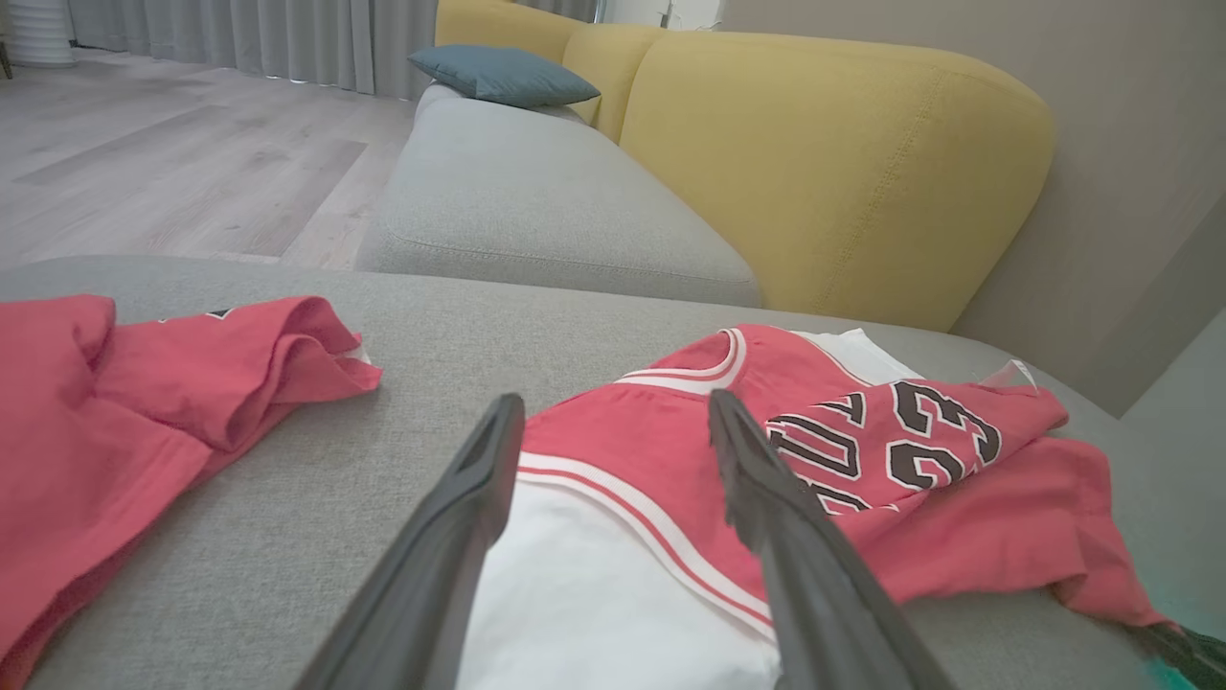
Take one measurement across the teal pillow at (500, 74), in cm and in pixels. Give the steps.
True size ≈ 64.5 cm
Endpoints: (411, 56), (599, 94)
Apparent size = sqrt((599 - 411)^2 + (94 - 56)^2) = 192 px
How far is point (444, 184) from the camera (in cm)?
65.2
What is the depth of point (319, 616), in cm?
15.9
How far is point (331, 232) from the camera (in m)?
1.233
